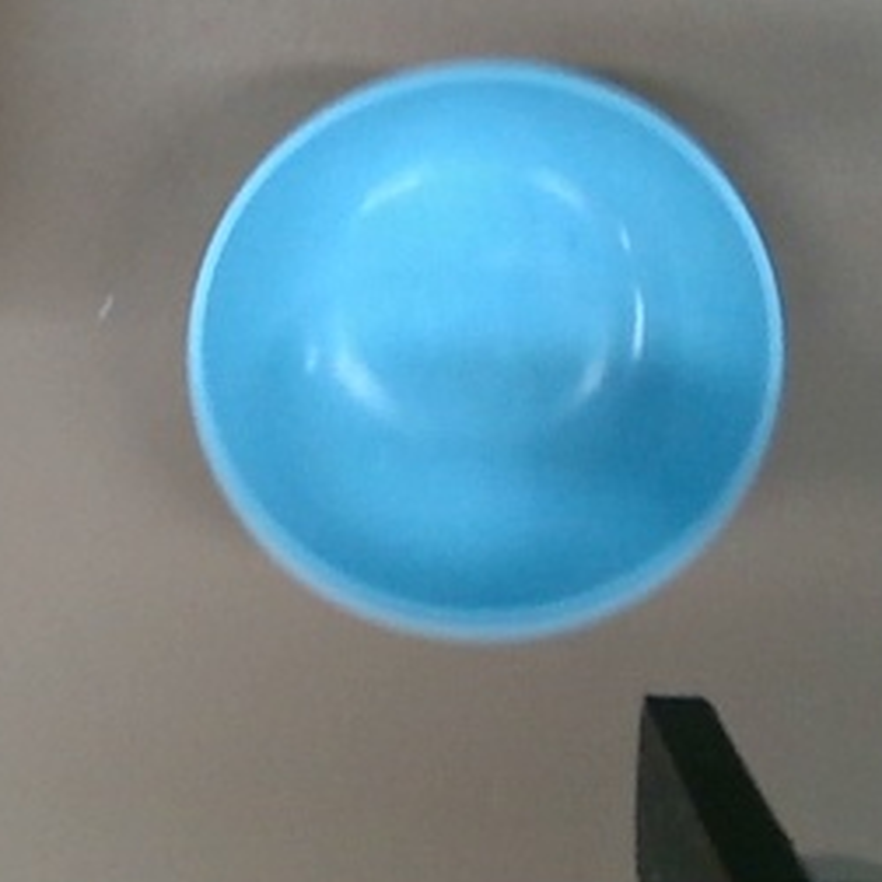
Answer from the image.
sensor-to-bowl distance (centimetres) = 35
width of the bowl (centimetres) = 14
